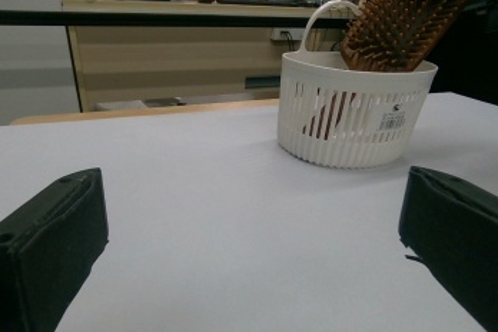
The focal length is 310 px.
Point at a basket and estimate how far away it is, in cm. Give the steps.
Position in the image: (348, 110)
Endpoints: (282, 63), (416, 117)
Apparent size = √((416 − 282)² + (117 − 63)²) = 144 px
True size ≈ 14.5 cm
Distance from the camera = focal length × true size ÷ apparent size = 310 × 14.5 ÷ 144 = 31.2 cm
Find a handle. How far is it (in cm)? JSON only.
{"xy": [348, 5], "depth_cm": 34.1}
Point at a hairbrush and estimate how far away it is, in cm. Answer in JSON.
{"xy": [402, 22], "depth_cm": 30.1}
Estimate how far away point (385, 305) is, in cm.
18.0
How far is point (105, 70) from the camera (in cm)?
135.0
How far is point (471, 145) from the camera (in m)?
0.396
